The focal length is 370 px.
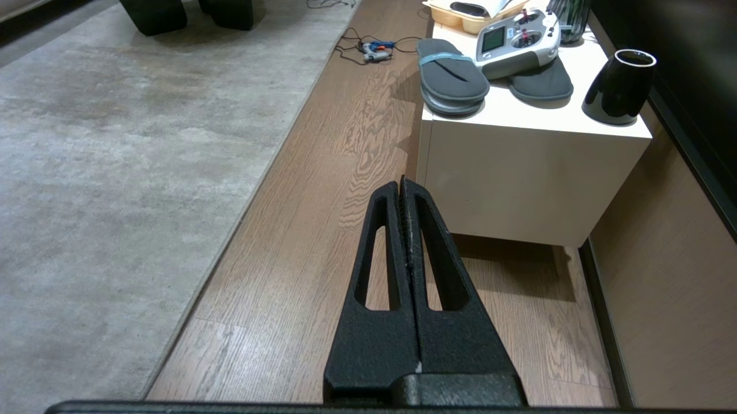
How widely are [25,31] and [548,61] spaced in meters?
2.455

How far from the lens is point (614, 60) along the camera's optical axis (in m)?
0.598

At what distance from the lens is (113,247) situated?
0.952 m

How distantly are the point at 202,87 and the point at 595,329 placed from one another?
1555 mm

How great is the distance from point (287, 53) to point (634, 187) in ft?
4.840

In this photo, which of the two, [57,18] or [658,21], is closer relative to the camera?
[658,21]

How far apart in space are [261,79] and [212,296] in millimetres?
1000

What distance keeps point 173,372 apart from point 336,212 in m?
0.529

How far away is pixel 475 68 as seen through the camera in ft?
2.254

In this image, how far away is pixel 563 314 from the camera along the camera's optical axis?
2.698ft

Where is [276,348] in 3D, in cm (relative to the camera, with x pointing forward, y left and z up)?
(77.4, 19.3, -30.0)

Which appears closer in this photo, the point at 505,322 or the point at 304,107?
the point at 505,322

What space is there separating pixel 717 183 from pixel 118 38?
2.308 m

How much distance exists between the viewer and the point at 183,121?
133.8 cm

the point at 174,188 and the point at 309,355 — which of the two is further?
the point at 174,188

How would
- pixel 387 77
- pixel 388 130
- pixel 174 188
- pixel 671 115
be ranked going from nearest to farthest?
1. pixel 671 115
2. pixel 174 188
3. pixel 388 130
4. pixel 387 77

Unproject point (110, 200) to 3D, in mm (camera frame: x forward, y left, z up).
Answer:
(1071, 749, 12)

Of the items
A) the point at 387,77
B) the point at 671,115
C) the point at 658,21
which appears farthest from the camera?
the point at 387,77

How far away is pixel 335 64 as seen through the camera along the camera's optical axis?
64.23 inches

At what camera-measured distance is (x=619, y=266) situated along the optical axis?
754mm

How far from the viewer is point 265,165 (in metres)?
1.169

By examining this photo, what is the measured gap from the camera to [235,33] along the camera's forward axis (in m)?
1.859

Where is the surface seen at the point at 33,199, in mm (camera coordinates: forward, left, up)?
(1075, 978, 13)
